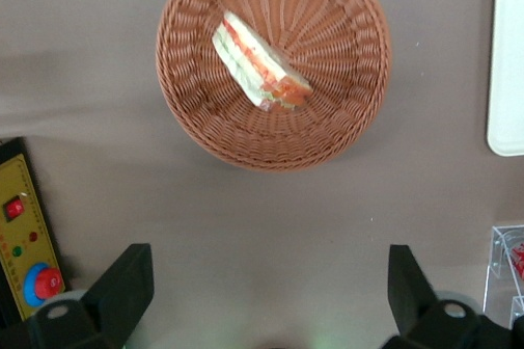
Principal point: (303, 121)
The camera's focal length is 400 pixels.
Question: How is the pale triangular sandwich positioned relative to the camera? Give its x, y, z in millimeters, where the axes are x right, y down, z forward.
Answer: (-53, -66, 454)

